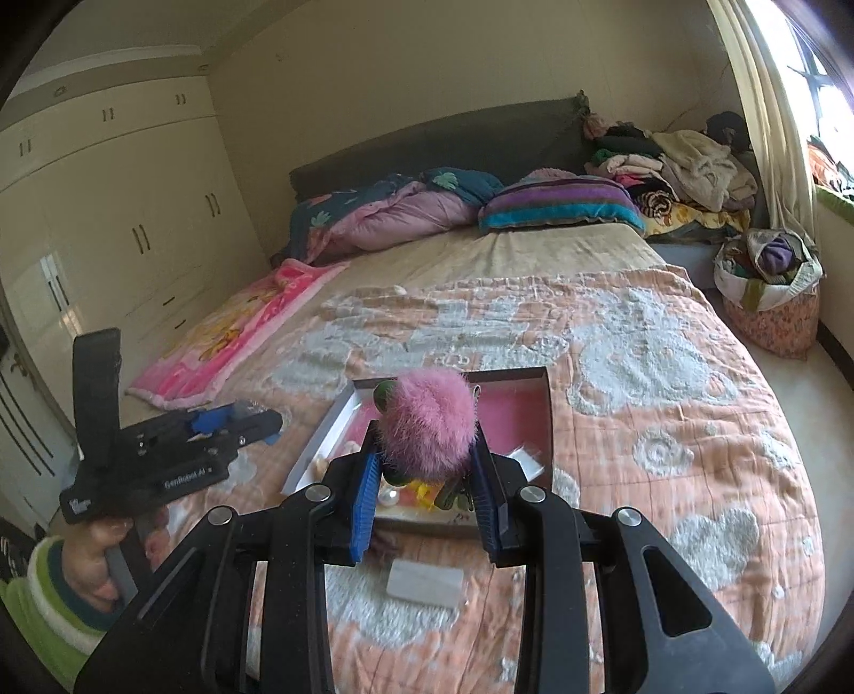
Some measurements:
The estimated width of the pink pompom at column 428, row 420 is 31 millimeters.
